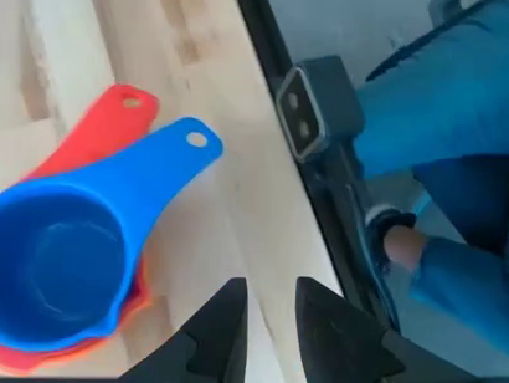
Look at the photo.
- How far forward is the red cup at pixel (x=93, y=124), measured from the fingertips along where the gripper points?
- 4.1 inches
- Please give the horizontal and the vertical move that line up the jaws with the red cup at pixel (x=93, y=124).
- left: 3.2 inches, then up: 1.4 inches
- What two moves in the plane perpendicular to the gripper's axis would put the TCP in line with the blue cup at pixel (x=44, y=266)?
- left: 4.4 inches, then down: 1.4 inches
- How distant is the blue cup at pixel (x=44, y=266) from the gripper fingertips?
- 5.8 inches
